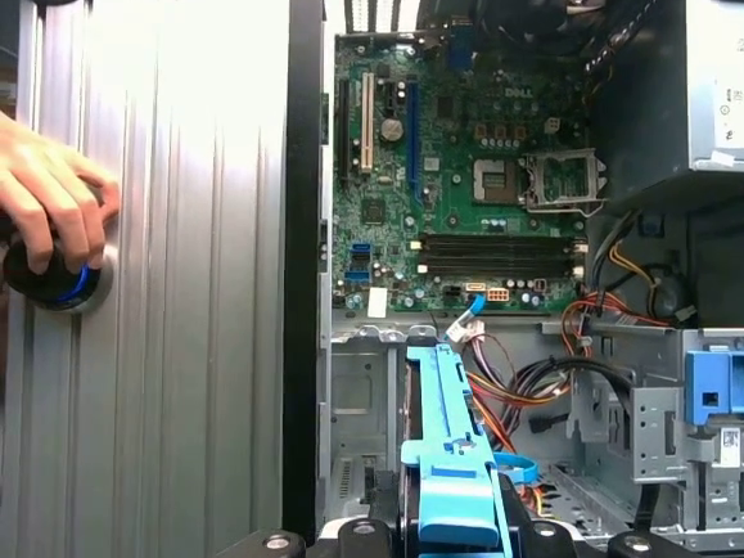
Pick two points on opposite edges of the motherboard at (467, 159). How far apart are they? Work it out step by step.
True size ≈ 22.7 cm
Opposite edges: (464, 305), (470, 54)
Apparent size = √((470 - 464)² + (305 - 54)²) = 251 px
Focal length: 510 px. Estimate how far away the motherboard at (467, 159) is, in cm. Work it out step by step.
Distance from the camera = focal length · true size / apparent size = 510 · 22.7 / 251 = 46.1 cm
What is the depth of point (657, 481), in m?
0.319
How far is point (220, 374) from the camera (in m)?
0.459
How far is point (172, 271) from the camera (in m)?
0.456
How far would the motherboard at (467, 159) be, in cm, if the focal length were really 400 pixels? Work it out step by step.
Distance from the camera = focal length · true size / apparent size = 400 · 22.7 / 251 = 36.2 cm
